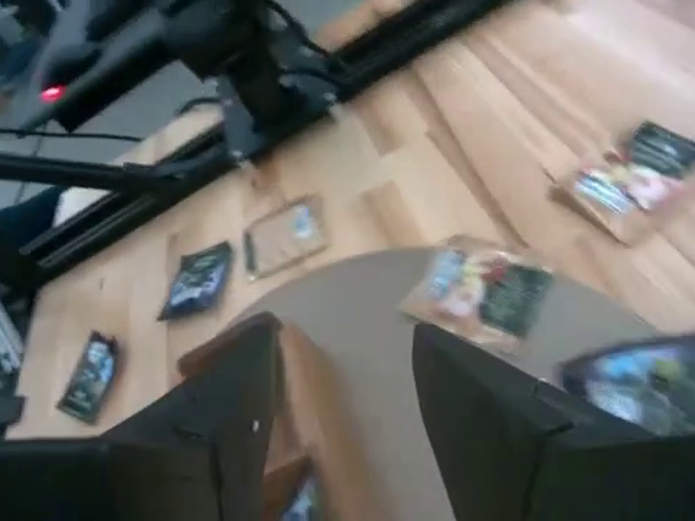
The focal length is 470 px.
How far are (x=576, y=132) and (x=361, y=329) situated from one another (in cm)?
20.3

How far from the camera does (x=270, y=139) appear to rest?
0.465 meters

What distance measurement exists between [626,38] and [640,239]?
0.183 metres

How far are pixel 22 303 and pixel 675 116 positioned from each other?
64.8 centimetres

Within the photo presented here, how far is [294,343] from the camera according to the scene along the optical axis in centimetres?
27.6

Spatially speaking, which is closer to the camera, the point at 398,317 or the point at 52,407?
the point at 398,317

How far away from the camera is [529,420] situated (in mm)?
66

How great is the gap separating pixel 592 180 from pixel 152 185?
40.3cm

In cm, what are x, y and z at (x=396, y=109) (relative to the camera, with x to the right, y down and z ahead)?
(4.4, -13.9, 43.6)

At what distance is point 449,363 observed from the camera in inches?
3.48

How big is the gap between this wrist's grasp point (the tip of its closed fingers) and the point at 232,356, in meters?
0.035

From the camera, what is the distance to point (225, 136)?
1.661 feet

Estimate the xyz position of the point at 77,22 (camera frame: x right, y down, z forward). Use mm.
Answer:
(-498, -441, 818)

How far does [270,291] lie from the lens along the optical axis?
0.373 m

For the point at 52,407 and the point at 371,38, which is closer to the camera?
the point at 52,407

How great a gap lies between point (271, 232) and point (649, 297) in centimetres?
27.4

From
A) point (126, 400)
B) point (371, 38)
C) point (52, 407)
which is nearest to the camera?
point (126, 400)

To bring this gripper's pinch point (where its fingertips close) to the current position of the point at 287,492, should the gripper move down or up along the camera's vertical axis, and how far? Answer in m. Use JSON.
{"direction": "down", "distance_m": 0.102}

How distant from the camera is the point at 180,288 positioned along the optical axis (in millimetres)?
412

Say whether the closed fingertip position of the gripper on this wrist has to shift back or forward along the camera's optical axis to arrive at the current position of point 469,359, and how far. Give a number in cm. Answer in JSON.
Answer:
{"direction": "back", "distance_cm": 2.4}

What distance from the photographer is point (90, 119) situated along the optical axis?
736 millimetres

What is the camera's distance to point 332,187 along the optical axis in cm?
41.3

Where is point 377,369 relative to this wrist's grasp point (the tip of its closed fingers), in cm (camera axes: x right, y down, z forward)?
(1.8, 5.0, 18.9)

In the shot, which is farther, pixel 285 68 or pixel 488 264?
pixel 285 68

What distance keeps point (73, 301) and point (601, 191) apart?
19.76 inches

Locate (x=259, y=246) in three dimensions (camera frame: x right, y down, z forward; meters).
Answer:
(-0.077, -0.012, 0.405)

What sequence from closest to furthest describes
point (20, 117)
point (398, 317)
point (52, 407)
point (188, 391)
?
point (188, 391)
point (398, 317)
point (52, 407)
point (20, 117)
